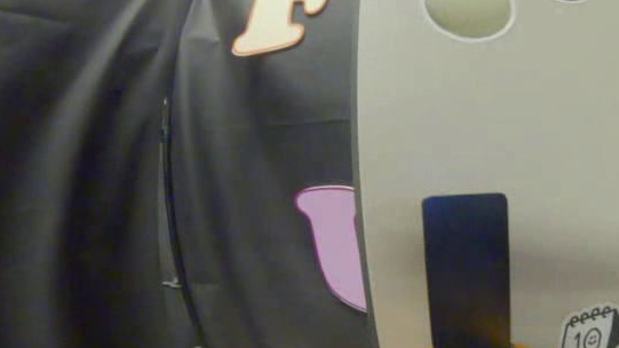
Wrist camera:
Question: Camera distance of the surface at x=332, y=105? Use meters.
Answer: roughly 0.73 meters

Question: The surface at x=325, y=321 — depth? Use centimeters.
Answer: roughly 72 centimeters

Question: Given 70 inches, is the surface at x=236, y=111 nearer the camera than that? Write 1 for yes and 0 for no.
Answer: 1

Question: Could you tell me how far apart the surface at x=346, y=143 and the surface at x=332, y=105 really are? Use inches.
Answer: roughly 4 inches

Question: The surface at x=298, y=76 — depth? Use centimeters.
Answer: roughly 77 centimeters

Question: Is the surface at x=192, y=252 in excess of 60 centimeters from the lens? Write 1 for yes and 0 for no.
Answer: 1

